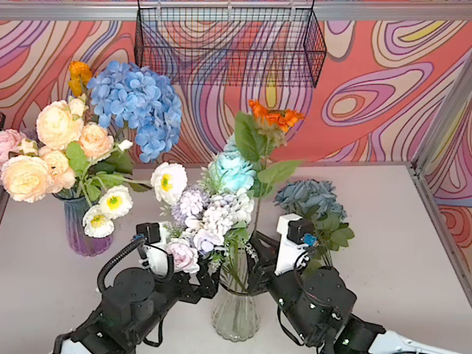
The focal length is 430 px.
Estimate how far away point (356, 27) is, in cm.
99.7
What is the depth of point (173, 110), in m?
0.762
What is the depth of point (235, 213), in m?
0.699
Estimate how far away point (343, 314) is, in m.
0.564
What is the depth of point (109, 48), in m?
1.017
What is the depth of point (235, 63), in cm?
105.2
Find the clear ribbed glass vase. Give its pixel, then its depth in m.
(236, 316), 0.866 m
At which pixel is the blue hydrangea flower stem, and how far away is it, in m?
(140, 99), 0.718 m
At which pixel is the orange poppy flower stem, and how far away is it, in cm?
(79, 72), 81.2 cm
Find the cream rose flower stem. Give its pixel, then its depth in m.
(59, 125), 0.695 m
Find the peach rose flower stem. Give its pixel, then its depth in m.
(97, 141), 0.739 m
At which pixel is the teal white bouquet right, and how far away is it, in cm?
(317, 202), 101.4 cm
